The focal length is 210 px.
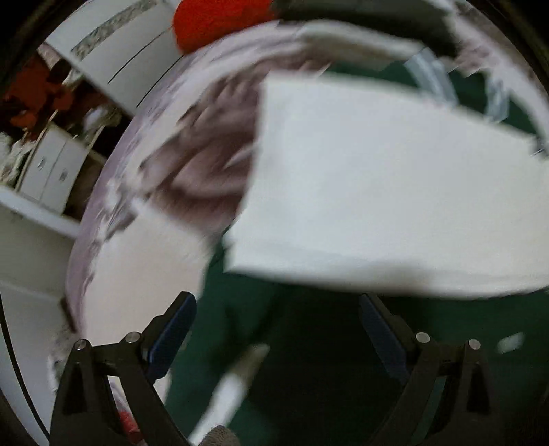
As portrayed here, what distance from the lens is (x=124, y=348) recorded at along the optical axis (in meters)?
0.059

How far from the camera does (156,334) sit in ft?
0.241

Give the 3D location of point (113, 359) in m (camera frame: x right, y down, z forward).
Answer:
(-0.060, 0.047, 0.051)

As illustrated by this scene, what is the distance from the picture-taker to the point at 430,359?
0.052 metres

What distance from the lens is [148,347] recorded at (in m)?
0.064

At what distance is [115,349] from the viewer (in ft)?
0.186

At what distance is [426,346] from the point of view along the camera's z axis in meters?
0.060

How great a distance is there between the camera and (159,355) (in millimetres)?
68

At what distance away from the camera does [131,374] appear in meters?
0.046

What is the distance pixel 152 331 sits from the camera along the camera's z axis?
0.075m
